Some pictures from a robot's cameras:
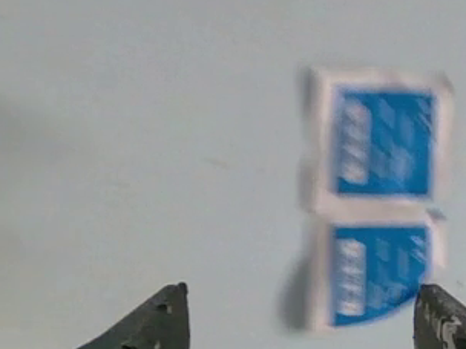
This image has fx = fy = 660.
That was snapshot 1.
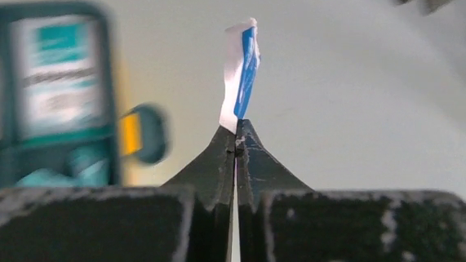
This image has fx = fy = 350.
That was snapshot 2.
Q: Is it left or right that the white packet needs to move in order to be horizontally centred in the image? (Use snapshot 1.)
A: left
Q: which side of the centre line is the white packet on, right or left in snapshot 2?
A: left
